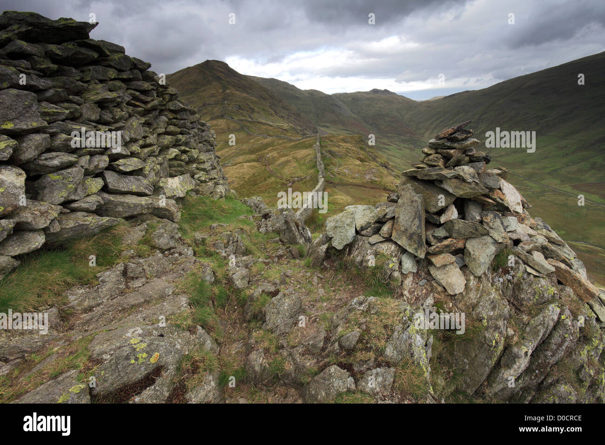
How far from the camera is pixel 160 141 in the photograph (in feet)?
58.4

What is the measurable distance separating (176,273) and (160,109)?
12.9m

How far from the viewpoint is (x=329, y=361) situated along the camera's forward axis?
8781 millimetres

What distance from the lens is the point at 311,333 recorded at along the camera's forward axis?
1033cm

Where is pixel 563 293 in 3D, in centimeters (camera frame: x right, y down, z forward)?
(1146, 312, 1145)

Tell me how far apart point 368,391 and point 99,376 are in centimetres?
742

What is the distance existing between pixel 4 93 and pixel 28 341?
348 inches

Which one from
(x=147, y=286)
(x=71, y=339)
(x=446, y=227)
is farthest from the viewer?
(x=446, y=227)

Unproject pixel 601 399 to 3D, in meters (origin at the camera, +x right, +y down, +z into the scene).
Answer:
(12.73, 7.54, 11.10)

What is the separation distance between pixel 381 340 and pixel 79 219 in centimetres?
1265

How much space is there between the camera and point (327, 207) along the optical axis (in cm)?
5128

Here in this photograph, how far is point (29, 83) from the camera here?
1030 cm

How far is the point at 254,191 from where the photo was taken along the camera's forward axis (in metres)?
65.2

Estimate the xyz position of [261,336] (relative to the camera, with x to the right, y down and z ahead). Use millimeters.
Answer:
(-1634, 4533, 10344)

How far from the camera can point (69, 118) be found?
1185cm

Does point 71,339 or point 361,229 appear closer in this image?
point 71,339

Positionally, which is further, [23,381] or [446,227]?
[446,227]

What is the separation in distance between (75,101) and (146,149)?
4.02 metres

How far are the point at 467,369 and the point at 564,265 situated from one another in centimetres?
677

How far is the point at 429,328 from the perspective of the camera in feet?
35.6

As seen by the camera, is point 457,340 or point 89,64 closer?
point 457,340

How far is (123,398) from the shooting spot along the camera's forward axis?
272 inches

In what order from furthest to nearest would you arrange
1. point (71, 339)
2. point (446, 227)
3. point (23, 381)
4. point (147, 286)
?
point (446, 227) → point (147, 286) → point (71, 339) → point (23, 381)
